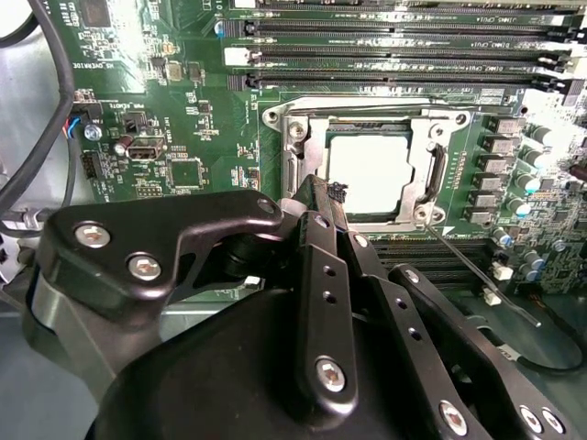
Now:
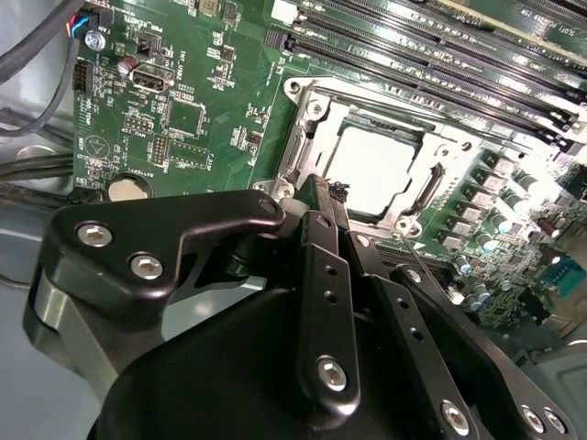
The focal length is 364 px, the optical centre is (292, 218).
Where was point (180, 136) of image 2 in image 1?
[186, 190]
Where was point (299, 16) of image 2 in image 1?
[251, 55]
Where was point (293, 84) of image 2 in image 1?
[272, 114]
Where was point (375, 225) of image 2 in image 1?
[394, 222]
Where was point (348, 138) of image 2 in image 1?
[337, 148]
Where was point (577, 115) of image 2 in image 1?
[569, 52]
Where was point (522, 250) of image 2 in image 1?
[564, 205]
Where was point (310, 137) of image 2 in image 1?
[301, 158]
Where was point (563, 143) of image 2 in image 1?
[561, 85]
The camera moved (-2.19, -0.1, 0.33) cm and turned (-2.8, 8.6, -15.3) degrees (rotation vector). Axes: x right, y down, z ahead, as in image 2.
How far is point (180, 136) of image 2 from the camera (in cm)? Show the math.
Same point in image 1: (186, 190)
Lens distortion: small
Corrected for the turn = (186, 190) rotated by (2.8, -8.6, 15.3) degrees = (138, 134)
Parallax in x = 138 − 180 = -42 px
Pixels from centre = 138 − 292 = -154 px
Depth = (focal length × move right − pixels from centre × move ahead) / parallax = (364 × (-2.19) − (-154) × 0.33) / (-42) = (-797.16 − (-50.82)) / (-42) = -746.34 / (-42) = 17.8 cm
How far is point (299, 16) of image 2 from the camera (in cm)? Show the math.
Same point in image 1: (251, 55)
Lens distortion: small
Corrected for the turn = (251, 55) rotated by (2.8, -8.6, 15.3) degrees = (243, 17)
Parallax in x = 243 − 299 = -56 px
Pixels from centre = 243 − 292 = -49 px
Depth = (focal length × move right − pixels from centre × move ahead) / parallax = (364 × (-2.19) − (-49) × 0.33) / (-56) = (-797.16 − (-16.17)) / (-56) = -780.99 / (-56) = 13.9 cm
